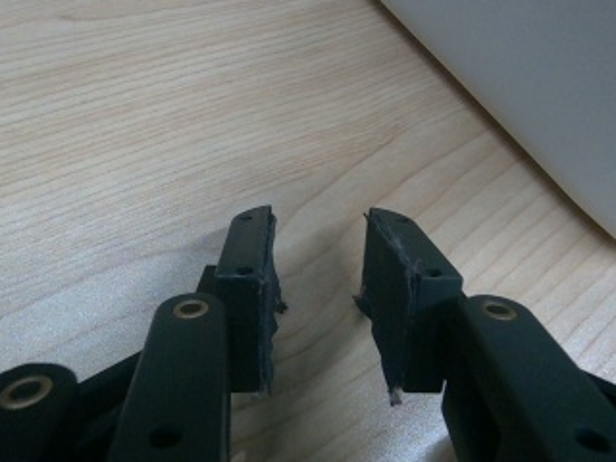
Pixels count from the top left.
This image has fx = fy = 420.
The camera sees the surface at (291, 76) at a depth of 14.4 cm.
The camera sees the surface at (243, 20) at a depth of 15.3 cm.
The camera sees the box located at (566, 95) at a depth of 11.7 cm.
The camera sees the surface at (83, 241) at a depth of 10.7 cm.
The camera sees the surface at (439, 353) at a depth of 7.6 cm.
